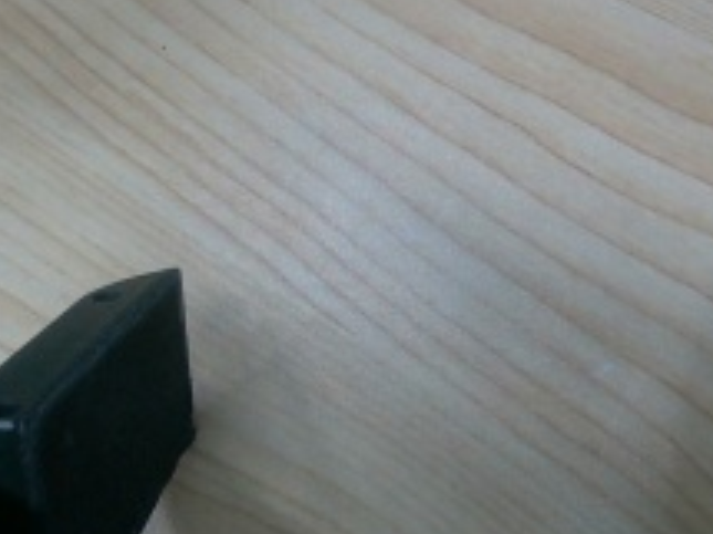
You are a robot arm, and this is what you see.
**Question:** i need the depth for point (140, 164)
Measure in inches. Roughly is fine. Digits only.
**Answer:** 5

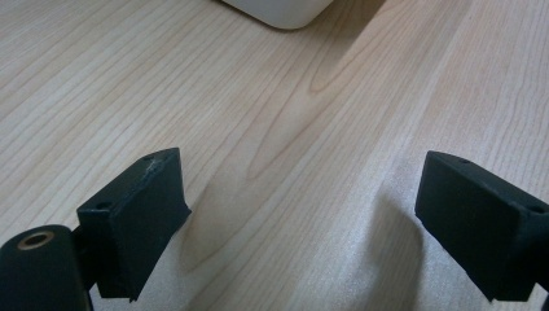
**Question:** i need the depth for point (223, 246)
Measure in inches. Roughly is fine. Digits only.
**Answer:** 4

